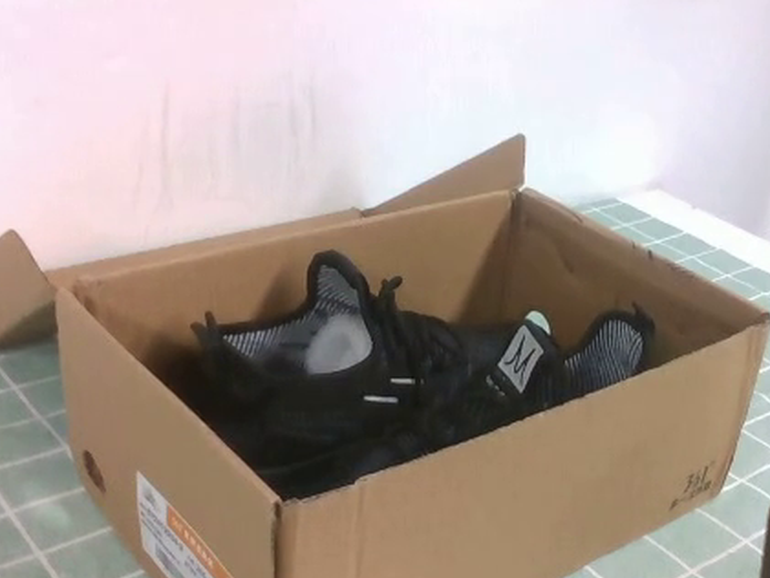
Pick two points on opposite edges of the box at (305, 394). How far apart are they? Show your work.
True span ≈ 34.4 cm
Edge pixels: (97, 504), (612, 233)
Apparent span = √((612 - 97)² + (504 - 233)²) = 582 px
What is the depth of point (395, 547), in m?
0.478
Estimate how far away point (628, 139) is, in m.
1.069
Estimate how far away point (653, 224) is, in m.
1.055
